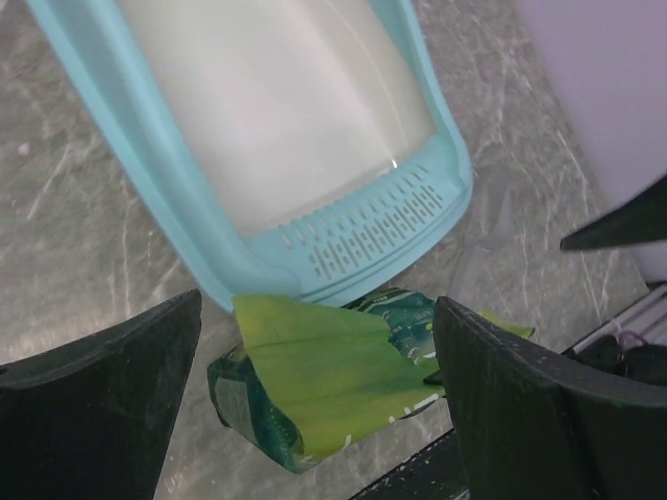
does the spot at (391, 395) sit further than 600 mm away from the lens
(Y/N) N
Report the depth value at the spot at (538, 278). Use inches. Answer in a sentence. The spot at (538, 278) is at a depth of 23.1 in.
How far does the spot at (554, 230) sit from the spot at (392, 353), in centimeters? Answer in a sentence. The real-world distance between the spot at (392, 353) and the spot at (554, 230) is approximately 44.8 cm.
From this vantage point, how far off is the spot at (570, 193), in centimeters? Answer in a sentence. The depth of the spot at (570, 193) is 66.0 cm.
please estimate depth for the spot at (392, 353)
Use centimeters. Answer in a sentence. The range from the camera to the spot at (392, 353) is 30.8 cm.
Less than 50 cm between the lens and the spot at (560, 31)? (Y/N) N
